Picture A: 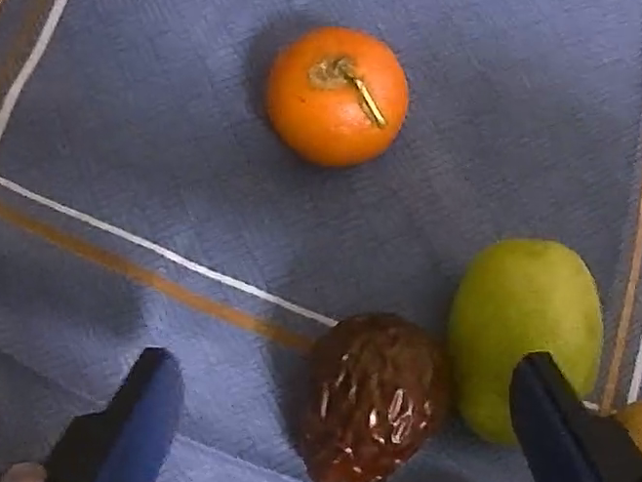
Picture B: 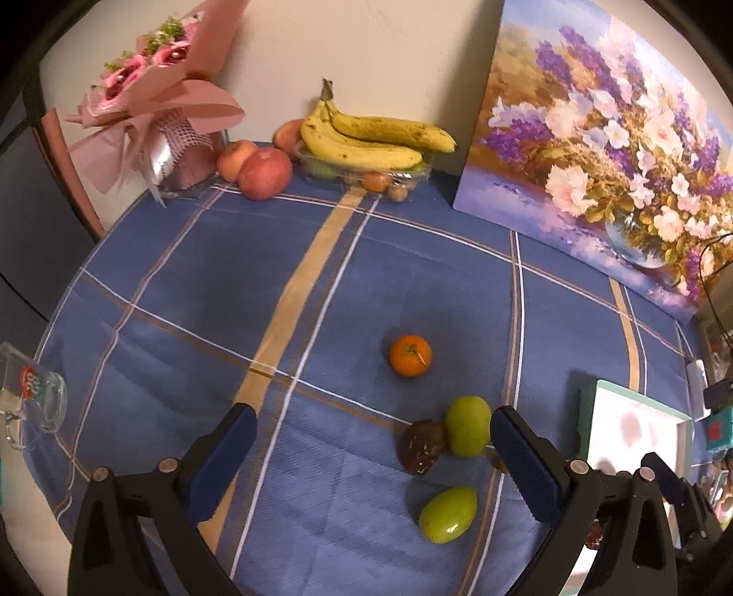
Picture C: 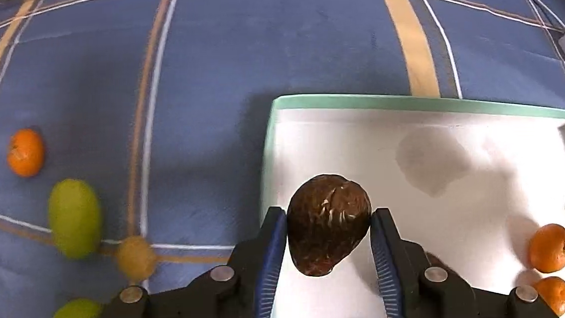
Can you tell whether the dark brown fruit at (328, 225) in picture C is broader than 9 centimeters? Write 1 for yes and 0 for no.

0

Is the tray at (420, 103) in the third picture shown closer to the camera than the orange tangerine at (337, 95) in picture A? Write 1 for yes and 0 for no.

0

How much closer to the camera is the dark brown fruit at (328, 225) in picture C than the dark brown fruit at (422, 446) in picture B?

8.1 centimeters

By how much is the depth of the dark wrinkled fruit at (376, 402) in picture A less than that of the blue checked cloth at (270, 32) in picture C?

11.0 centimeters

